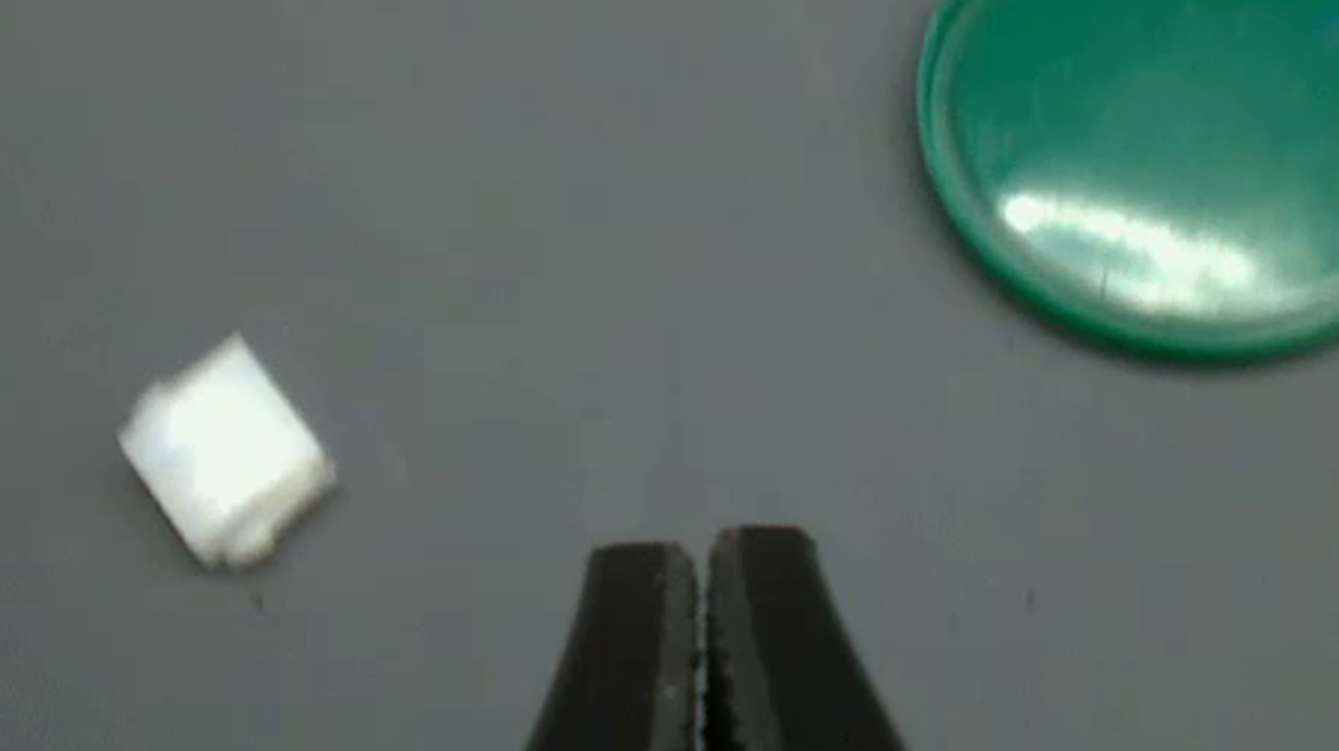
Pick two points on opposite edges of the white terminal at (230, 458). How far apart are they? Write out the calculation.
True span ≈ 2.4 cm
Opposite edges: (160, 505), (299, 412)
Span in the image = √((299 − 160)² + (505 − 412)²) = 167 px
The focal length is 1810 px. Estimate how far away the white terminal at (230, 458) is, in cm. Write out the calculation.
Distance from the camera = focal length × true span ÷ span in the image = 1810 × 2.4 ÷ 167 = 26.0 cm
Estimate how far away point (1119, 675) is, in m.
0.256
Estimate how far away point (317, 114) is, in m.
0.319
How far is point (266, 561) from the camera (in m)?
0.280
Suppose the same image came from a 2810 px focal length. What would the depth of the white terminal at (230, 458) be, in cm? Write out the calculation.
Distance from the camera = focal length × true span ÷ span in the image = 2810 × 2.4 ÷ 167 = 40.4 cm
